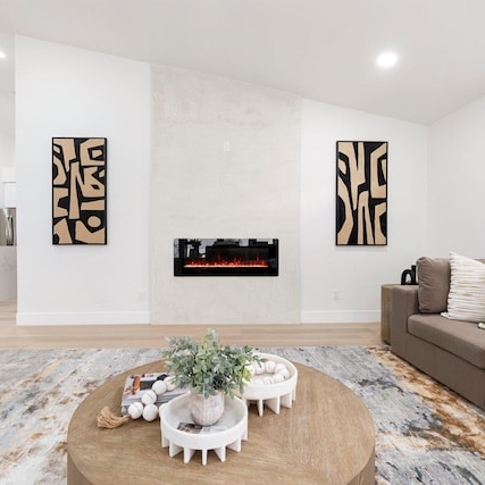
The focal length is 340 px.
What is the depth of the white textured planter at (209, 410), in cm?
113.5
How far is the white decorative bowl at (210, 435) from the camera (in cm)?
108.1
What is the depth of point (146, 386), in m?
1.398
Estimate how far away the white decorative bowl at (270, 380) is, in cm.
132.0
